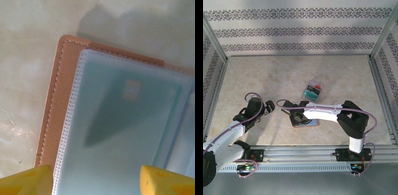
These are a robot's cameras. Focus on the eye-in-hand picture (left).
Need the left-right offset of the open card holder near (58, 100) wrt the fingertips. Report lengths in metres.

0.021 to the left

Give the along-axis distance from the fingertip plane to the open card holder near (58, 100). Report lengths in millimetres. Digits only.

24

